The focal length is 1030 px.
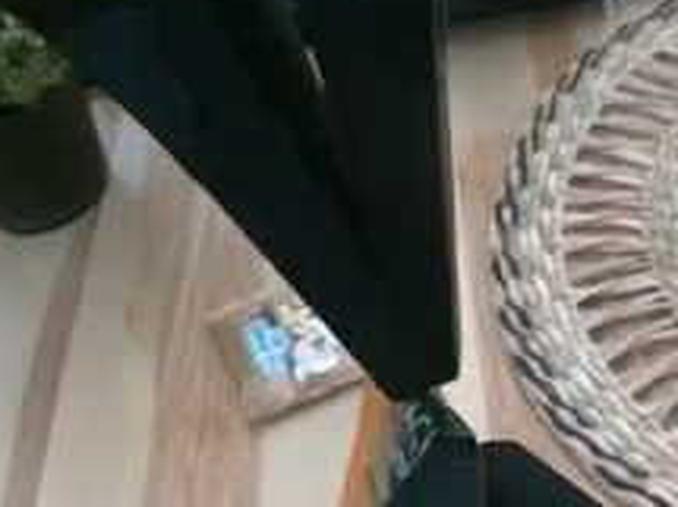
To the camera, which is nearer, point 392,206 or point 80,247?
point 392,206

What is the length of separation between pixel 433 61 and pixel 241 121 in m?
0.021

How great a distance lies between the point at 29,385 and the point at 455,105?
9.41 inches

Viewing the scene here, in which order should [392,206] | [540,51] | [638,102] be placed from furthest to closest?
[540,51] > [638,102] > [392,206]

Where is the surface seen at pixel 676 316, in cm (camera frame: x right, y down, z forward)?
(13.0, 2.4, 38.8)

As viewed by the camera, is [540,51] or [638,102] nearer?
[638,102]

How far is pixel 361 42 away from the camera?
4.04 inches

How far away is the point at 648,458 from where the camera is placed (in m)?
0.347

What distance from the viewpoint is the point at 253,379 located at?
1.347 ft

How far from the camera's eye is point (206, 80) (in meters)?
0.106

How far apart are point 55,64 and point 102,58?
314mm

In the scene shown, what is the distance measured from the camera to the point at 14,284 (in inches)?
19.13

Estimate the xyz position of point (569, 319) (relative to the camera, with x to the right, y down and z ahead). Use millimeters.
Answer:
(90, 26, 397)

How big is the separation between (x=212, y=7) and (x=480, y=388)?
30.2 cm

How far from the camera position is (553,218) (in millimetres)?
435

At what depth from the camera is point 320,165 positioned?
113 millimetres

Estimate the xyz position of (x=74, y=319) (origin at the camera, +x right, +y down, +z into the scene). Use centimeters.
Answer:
(-11.8, 3.0, 46.2)

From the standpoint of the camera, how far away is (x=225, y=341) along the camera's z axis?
16.97 inches

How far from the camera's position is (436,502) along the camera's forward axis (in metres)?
0.088

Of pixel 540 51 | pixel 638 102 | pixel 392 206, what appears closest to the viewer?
pixel 392 206

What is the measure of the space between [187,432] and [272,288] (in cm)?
7.6

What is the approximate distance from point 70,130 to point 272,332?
0.463ft
